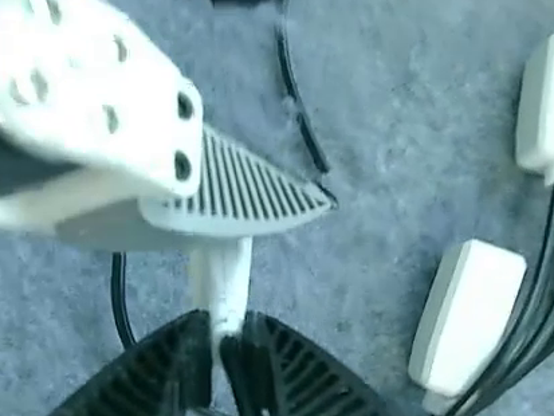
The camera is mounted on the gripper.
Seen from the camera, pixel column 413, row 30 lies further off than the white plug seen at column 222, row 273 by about 11.1 cm.
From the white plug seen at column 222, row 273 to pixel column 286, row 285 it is 8.6 cm.
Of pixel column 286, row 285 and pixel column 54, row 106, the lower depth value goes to pixel column 54, row 106.
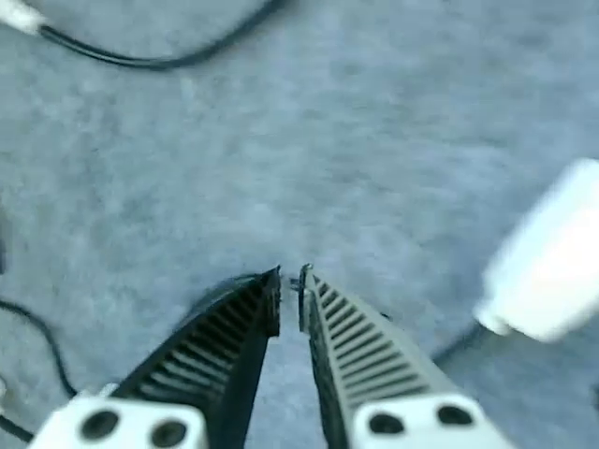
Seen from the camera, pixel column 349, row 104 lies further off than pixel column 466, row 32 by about 2.3 cm.
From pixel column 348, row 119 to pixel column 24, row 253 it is 21.3 cm.
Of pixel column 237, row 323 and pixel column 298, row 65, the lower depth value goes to pixel column 237, row 323.
